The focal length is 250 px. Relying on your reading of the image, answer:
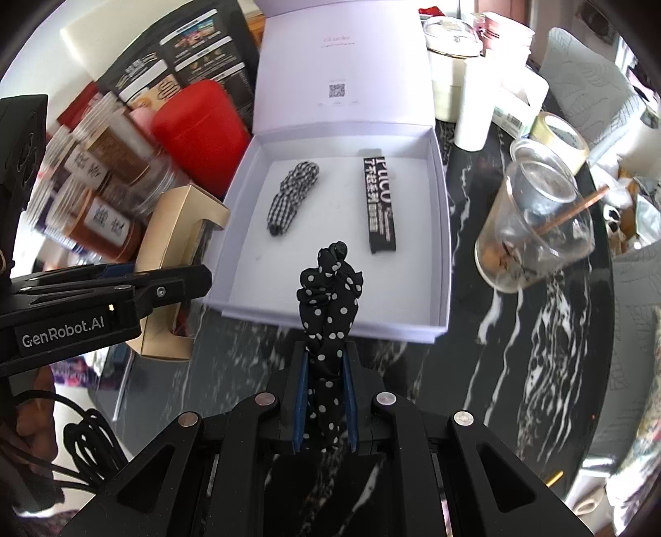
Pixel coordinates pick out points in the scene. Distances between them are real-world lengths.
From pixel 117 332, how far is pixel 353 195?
10.42 inches

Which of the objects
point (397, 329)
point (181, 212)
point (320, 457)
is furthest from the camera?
point (320, 457)

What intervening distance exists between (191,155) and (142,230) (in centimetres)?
10.7

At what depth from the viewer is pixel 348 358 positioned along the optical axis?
103 mm

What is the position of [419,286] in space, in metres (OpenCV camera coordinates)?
(0.091, 0.004, 0.231)

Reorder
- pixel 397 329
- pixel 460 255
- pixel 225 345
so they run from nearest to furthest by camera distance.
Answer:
pixel 397 329, pixel 460 255, pixel 225 345

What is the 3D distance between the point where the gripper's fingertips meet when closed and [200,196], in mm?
113

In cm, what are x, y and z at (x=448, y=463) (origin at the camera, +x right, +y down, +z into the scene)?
(3.6, 5.2, 5.3)

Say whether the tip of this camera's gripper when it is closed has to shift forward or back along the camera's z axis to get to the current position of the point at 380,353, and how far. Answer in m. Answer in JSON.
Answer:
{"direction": "forward", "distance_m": 0.093}

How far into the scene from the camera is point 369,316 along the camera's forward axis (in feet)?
0.76

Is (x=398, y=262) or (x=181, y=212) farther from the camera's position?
(x=398, y=262)

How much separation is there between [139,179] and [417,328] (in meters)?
0.30

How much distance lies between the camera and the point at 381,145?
0.27 meters

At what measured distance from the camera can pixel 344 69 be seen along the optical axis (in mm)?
226

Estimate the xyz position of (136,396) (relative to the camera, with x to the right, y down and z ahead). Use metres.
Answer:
(-0.270, 0.163, 0.263)

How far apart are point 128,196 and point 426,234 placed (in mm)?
331

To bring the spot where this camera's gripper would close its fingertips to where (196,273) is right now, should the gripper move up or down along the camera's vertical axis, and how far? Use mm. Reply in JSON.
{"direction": "up", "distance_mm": 41}

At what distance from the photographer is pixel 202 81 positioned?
0.21m

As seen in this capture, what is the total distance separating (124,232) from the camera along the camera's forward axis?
0.703ft

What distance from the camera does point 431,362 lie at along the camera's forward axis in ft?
0.69

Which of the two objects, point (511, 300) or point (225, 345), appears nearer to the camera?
point (511, 300)

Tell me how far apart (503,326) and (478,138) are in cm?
24.1

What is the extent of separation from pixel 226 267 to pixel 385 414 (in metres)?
0.24

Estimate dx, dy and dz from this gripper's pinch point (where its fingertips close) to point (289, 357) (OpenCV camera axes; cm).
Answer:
(-3.6, 3.7, 11.0)

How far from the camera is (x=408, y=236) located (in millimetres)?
249

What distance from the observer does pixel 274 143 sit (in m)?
0.29

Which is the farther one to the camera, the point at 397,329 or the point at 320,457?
the point at 320,457
